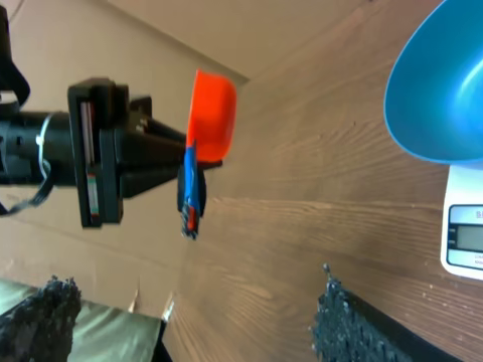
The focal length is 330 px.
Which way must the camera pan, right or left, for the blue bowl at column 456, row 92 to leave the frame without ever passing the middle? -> left
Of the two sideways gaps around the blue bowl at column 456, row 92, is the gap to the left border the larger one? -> yes
